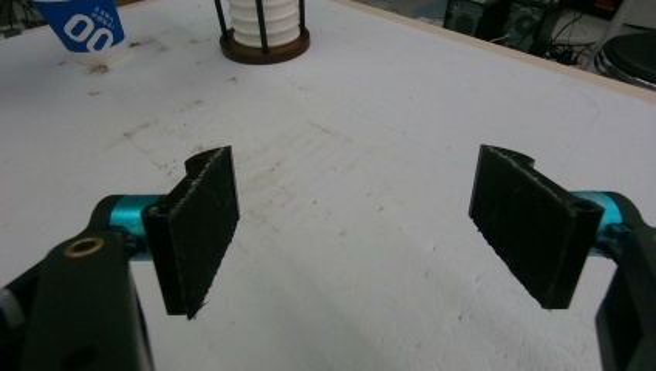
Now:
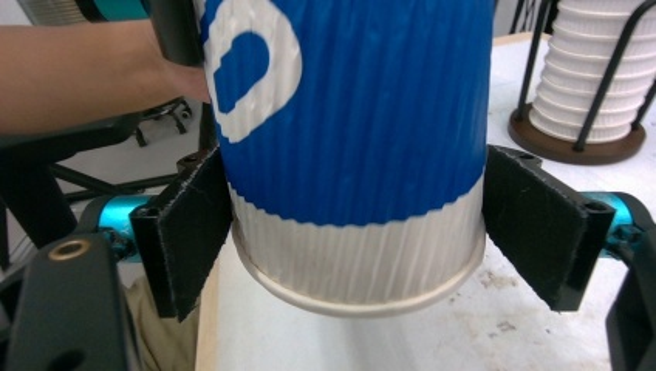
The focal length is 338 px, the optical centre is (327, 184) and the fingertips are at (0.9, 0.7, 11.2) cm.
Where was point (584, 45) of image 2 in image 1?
out of view
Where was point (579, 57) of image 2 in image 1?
out of view
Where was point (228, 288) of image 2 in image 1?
out of view
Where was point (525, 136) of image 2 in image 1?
[230, 50]
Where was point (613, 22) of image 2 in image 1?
out of view
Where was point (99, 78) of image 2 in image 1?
out of view
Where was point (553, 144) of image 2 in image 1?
[250, 52]
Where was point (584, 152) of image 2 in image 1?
[269, 53]
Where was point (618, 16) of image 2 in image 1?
out of view
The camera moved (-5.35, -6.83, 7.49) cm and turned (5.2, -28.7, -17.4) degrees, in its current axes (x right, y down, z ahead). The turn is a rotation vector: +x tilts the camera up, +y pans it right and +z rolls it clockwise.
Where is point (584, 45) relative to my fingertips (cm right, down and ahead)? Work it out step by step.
In image 1: out of view, so can't triangulate
Depth by eye ≈ 25.3 cm
Right of the camera ≈ 19.4 cm
Down from the camera ≈ -10.6 cm
Offset = (right, down, depth) - fingertips = (19.4, -10.6, 25.3) - (0.9, 0.7, 11.2) = (18.5, -11.3, 14.1) cm
Would closing now pinch that exact spot? no
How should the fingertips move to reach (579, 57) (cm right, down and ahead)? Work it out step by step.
In image 1: out of view, so can't triangulate
Depth by eye ≈ 25.7 cm
Right of the camera ≈ 19.4 cm
Down from the camera ≈ -9.8 cm
Offset = (right, down, depth) - fingertips = (19.4, -9.8, 25.7) - (0.9, 0.7, 11.2) = (18.5, -10.5, 14.5) cm
Would closing now pinch that exact spot? no
